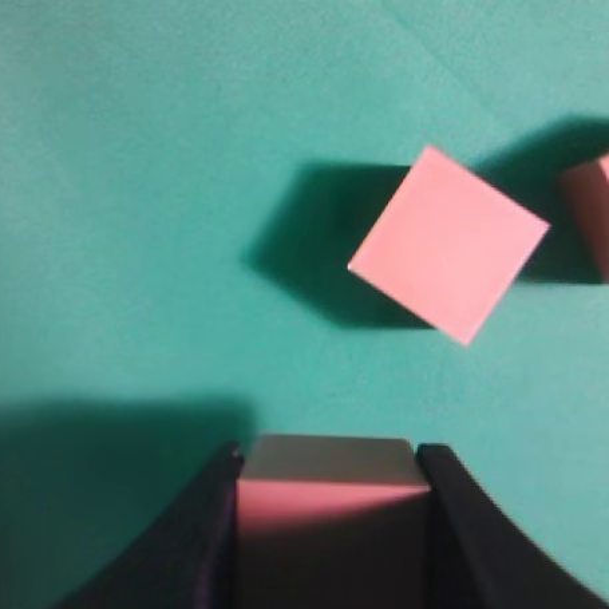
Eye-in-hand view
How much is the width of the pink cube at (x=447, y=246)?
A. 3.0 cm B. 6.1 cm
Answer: A.
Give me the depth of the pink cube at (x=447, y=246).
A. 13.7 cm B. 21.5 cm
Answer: A.
